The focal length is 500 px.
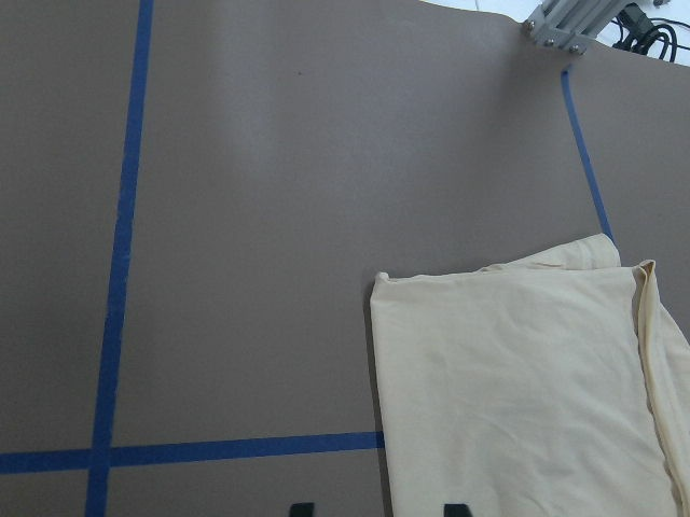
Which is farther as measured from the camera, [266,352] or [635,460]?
[635,460]

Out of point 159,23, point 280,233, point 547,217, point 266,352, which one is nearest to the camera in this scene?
point 266,352

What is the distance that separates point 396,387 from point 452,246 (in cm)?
12.3

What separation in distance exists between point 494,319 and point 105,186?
0.932 ft

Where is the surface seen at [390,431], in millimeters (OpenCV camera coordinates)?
(28, 107, 316)

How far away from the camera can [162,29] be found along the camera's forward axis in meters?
0.381

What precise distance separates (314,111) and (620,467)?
1.143 feet

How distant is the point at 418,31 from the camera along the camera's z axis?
0.472 metres

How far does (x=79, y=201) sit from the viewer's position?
31.3cm

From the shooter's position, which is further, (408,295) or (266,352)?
(408,295)

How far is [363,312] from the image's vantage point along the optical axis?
1.131ft

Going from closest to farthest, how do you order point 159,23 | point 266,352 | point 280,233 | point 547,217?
point 266,352
point 280,233
point 159,23
point 547,217

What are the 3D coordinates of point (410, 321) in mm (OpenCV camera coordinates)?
(45, 42, 348)

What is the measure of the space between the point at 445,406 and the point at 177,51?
32.4 centimetres

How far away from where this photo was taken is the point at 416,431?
320 mm

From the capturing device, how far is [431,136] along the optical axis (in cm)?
42.7

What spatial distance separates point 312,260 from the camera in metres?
0.348

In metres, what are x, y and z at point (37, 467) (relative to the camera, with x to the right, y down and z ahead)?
(-0.157, 0.105, 0.254)

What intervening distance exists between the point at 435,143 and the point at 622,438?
26.8 cm

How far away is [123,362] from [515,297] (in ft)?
0.911

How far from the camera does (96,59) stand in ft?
1.162

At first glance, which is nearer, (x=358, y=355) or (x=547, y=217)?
(x=358, y=355)

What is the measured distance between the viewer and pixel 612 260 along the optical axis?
1.426 ft
